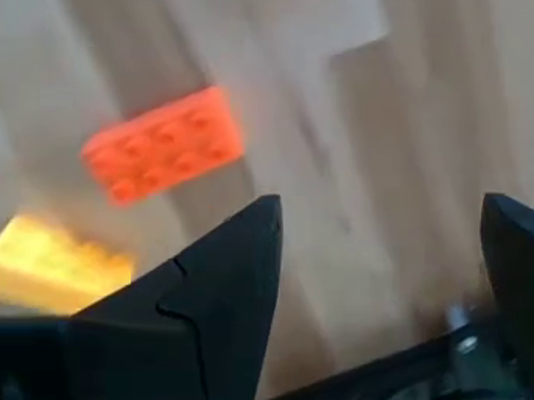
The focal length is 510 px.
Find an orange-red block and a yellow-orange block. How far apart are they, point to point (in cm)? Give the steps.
Orange-red block: at (164, 147), depth ≈ 22.3 cm
Yellow-orange block: at (53, 266), depth ≈ 24.0 cm
Difference in the image plane ≈ 8.3 cm
Depth difference = 24.0 - 22.3 = 1.7 cm
Distance = √(difference in the image plane² + depth difference²) = √(8.3² + 1.7²) = 8.5 cm
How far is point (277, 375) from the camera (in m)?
0.32
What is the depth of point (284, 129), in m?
0.25
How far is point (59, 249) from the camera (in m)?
0.25
